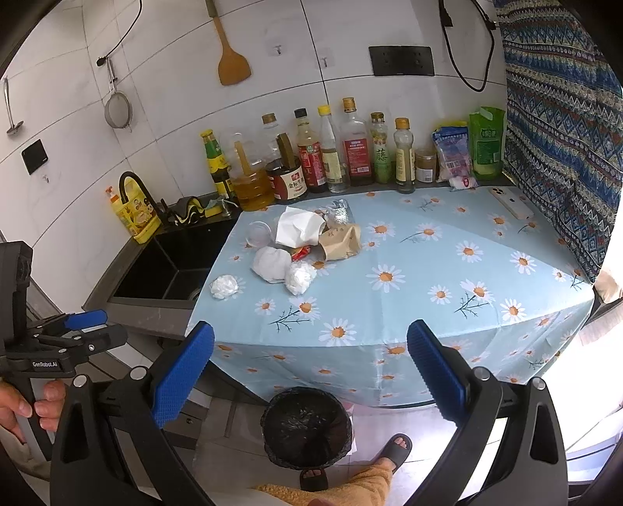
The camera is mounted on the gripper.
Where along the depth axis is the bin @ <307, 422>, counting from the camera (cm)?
Around 62.8cm
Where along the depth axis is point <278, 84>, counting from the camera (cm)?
Around 52.2cm
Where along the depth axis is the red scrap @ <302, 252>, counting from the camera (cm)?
Around 48.3cm
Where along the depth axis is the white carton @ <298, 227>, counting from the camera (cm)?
Around 45.6cm
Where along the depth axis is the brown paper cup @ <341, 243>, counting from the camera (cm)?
Around 41.6cm
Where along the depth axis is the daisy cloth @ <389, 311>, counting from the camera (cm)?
Around 35.7cm
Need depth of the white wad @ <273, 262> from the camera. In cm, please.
Around 45.3cm
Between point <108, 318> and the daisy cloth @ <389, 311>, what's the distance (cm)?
Around 73.8cm
